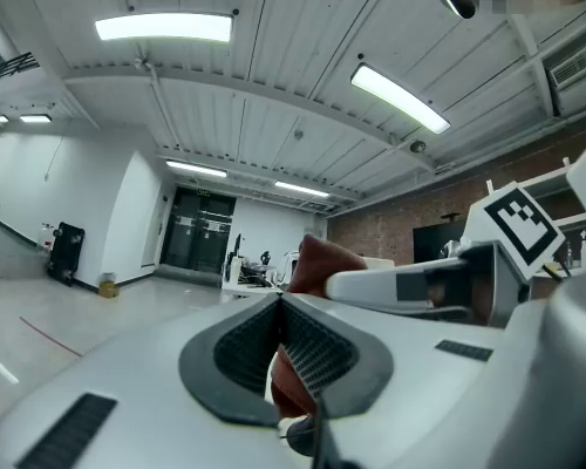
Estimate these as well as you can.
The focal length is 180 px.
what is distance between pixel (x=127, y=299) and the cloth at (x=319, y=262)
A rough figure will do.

3.3 m.

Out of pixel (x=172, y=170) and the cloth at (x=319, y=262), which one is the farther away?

Pixel (x=172, y=170).

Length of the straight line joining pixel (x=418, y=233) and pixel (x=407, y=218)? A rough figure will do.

0.8 m.

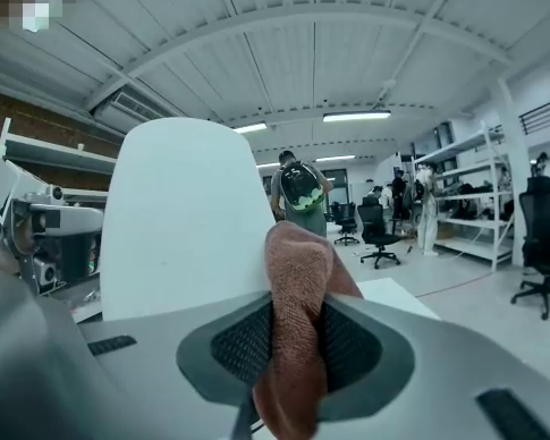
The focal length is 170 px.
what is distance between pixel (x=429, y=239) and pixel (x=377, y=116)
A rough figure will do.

2.3 m.

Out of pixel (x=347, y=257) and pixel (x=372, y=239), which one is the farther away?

Pixel (x=347, y=257).

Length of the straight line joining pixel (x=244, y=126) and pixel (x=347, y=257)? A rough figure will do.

3.0 m.

